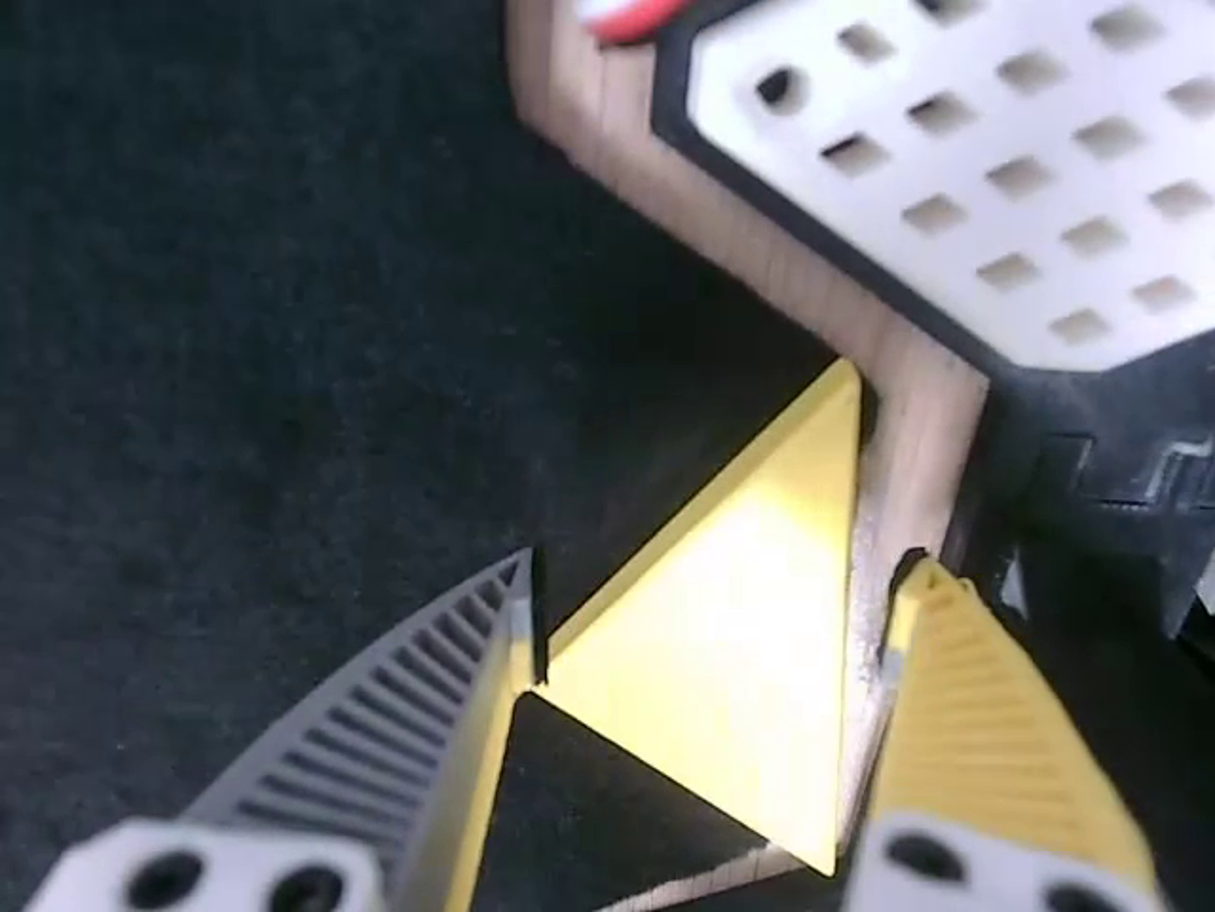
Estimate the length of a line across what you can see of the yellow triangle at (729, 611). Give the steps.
Physical size: about 3.9 cm
Edge pixels: (588, 604), (844, 618)
Apparent size = sqrt((844 - 588)^2 + (618 - 604)^2) = 256 px
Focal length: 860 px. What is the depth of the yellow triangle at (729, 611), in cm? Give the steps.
Distance = focal length * physical size / apparent size = 860 * 3.9 / 256 = 13.1 cm
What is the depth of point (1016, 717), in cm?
9.4
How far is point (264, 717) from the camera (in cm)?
14.7
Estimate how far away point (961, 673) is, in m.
0.103
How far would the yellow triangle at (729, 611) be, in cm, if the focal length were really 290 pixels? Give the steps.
Distance = focal length * physical size / apparent size = 290 * 3.9 / 256 = 4.4 cm
